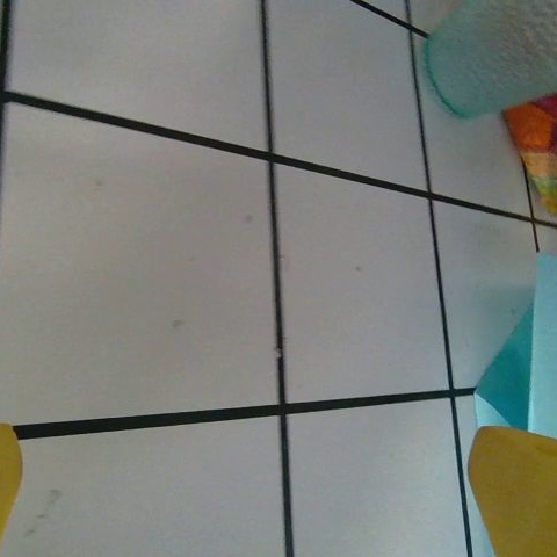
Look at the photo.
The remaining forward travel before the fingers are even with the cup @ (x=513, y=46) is 17.0cm.
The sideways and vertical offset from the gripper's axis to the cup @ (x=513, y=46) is 12.6cm right and 7.6cm up.
